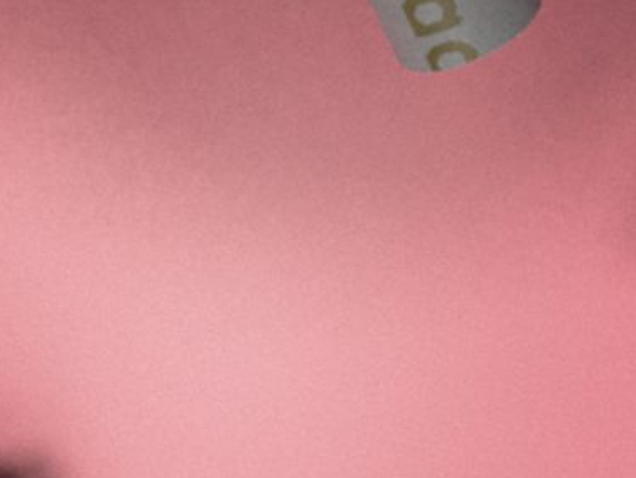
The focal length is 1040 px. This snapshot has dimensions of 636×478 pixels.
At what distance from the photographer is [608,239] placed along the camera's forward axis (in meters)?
0.124

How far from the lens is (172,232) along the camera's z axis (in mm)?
119

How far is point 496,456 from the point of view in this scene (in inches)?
5.55

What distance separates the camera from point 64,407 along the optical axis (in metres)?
0.131

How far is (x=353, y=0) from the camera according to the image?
106 millimetres

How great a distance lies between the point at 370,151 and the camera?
0.115m

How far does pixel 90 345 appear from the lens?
0.126 m

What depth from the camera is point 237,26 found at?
0.106 m

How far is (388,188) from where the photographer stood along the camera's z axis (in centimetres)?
11.8
